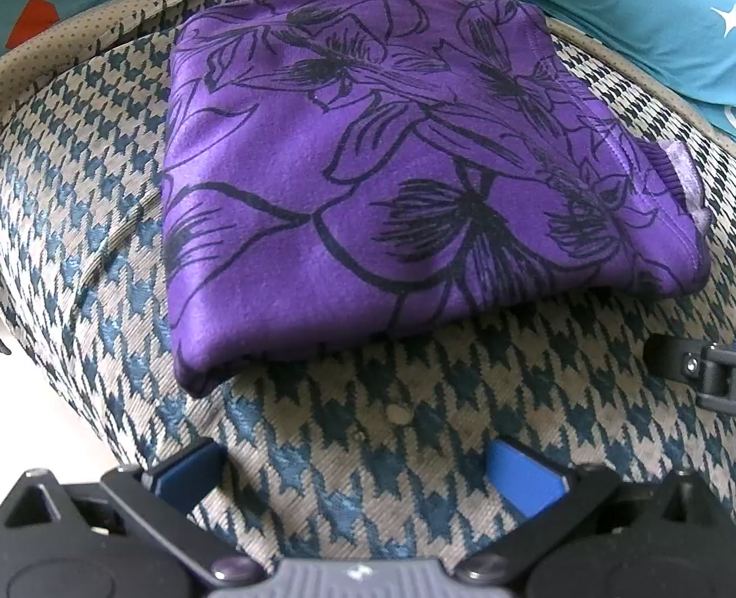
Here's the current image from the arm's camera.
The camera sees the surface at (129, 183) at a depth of 19.0 centimetres.
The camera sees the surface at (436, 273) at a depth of 13.3 centimetres.
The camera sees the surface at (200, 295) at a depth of 11.9 centimetres.
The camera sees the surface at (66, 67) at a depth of 23.9 centimetres.
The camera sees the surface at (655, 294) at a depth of 15.6 centimetres.
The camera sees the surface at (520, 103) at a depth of 21.2 centimetres.
